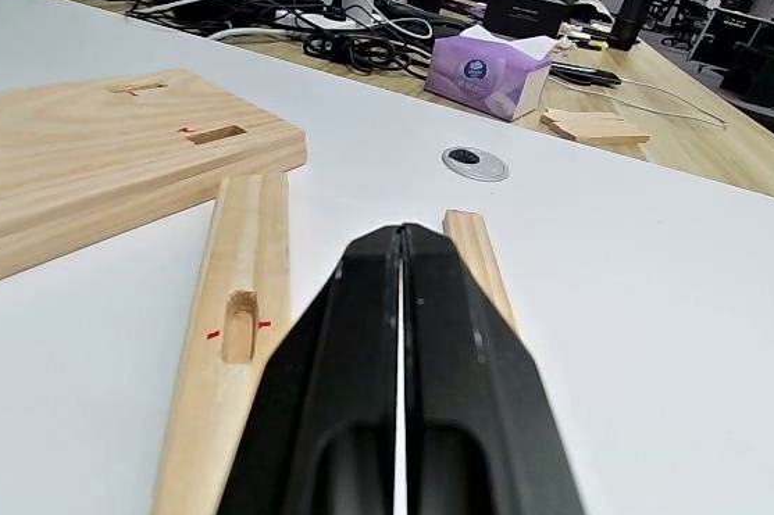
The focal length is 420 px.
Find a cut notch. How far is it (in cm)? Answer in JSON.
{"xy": [242, 310], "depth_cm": 17.1}
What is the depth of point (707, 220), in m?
0.355
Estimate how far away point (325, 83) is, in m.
0.443
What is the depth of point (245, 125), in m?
0.275
